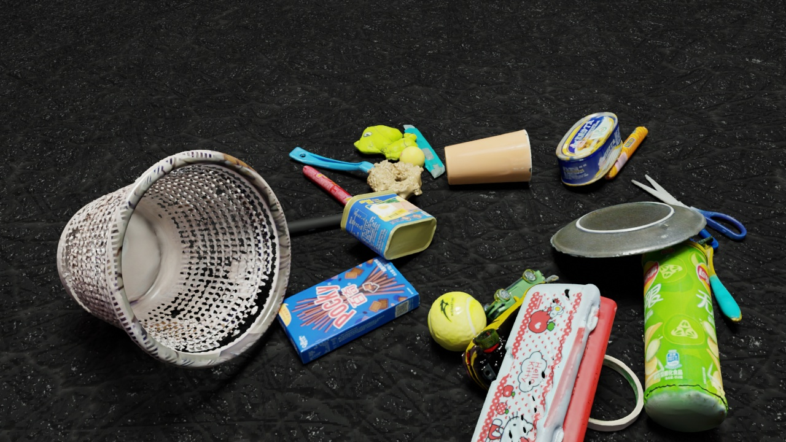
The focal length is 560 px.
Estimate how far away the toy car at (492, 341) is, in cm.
61.0
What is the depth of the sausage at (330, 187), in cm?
86.9
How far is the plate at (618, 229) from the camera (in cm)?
69.9
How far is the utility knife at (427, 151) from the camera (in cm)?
94.0
